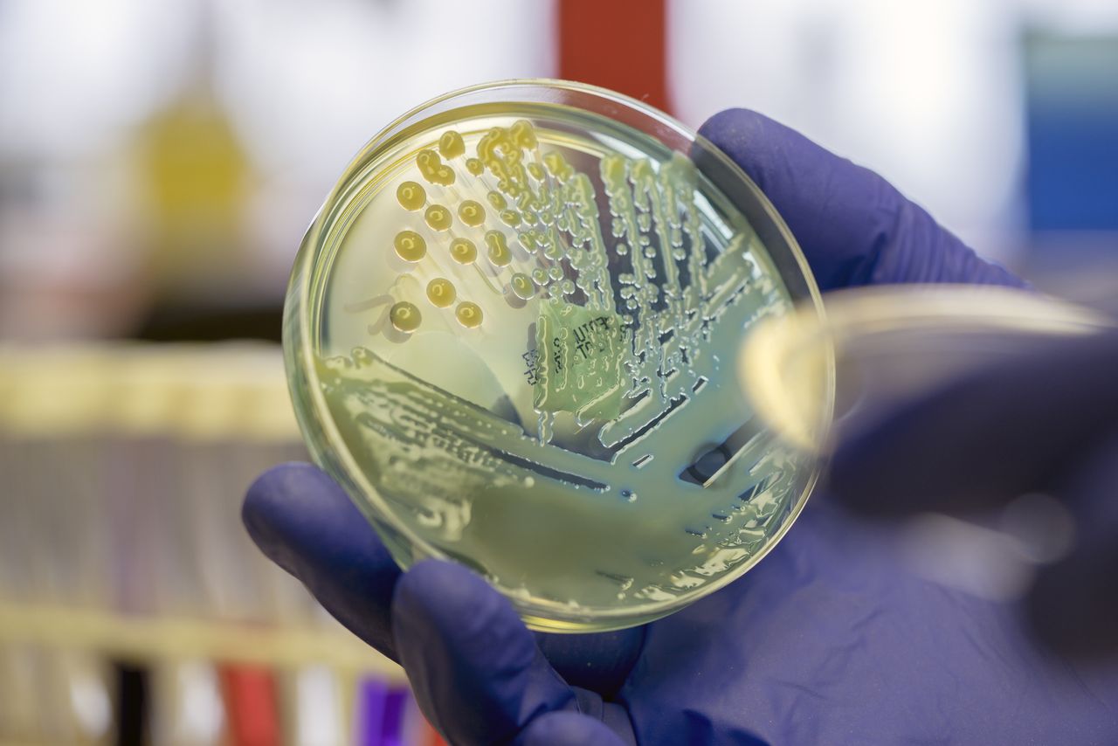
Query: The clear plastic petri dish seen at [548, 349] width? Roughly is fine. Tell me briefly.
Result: roughly 9 centimeters
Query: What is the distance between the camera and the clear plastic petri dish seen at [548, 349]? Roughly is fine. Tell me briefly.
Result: Somewhere near 23 centimeters.
